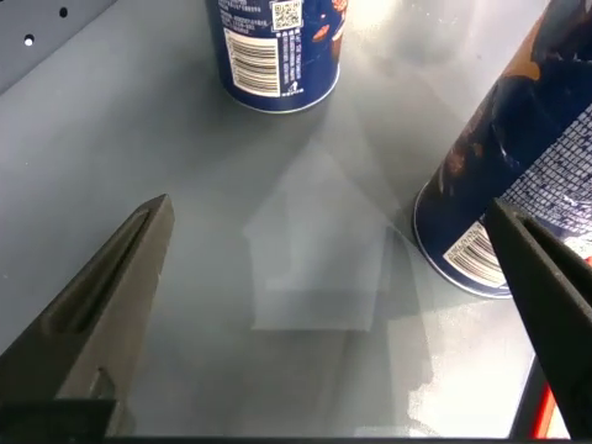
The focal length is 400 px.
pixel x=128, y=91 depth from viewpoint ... 211 mm
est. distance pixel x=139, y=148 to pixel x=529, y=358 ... 193 mm
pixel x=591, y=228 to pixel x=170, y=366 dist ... 142 mm
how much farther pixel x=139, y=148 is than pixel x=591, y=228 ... 89 mm
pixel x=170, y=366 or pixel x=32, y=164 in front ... Pixel x=170, y=366
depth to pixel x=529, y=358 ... 157 mm
